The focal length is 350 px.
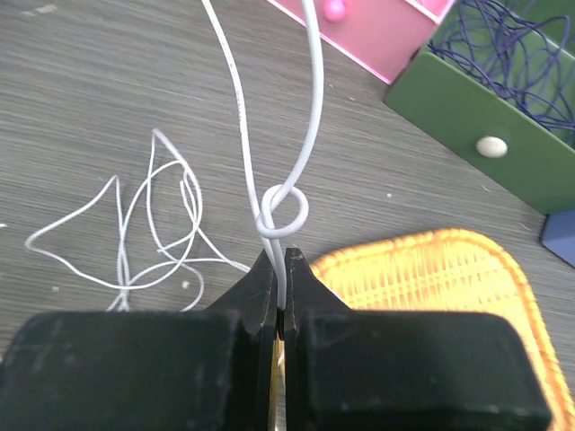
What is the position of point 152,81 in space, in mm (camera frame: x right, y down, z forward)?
(-106, -104, 272)

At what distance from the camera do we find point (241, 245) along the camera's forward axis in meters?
0.253

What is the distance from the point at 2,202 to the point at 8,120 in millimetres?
59

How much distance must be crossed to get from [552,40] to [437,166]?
21.8 cm

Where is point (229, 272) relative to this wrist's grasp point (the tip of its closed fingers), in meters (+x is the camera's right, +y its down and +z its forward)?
(-0.039, 0.022, 0.098)

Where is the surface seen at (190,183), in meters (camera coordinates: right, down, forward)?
(-0.072, -0.023, 0.257)

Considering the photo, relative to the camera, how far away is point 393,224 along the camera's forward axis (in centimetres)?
28.2

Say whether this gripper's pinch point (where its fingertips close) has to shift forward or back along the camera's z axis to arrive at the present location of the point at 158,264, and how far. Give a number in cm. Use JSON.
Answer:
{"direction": "forward", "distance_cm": 8.9}

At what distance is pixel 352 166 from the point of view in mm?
288

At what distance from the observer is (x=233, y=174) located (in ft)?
0.871

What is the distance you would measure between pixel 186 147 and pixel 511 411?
262 millimetres

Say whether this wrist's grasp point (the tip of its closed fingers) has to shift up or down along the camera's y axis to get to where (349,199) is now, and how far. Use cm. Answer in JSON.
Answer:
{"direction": "up", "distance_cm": 3.0}

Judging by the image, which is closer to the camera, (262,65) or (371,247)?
(371,247)

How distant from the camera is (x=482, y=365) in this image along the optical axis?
3.2 centimetres

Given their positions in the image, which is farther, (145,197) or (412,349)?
(145,197)

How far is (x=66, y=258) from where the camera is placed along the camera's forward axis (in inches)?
8.97

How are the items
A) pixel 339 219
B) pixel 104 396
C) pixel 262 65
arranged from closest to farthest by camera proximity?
pixel 104 396 → pixel 339 219 → pixel 262 65

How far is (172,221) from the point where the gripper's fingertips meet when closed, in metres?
0.127

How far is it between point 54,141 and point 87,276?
3.91 inches

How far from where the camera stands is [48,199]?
0.769ft

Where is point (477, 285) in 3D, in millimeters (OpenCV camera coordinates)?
(144, 53, 266)

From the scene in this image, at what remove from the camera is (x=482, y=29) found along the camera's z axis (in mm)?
356

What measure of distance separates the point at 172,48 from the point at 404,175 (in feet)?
0.714

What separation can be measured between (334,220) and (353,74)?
5.41 inches

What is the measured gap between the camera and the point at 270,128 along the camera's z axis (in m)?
0.282

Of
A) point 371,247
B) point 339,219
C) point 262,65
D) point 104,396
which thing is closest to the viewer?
point 104,396

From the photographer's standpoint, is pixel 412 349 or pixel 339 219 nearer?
pixel 412 349
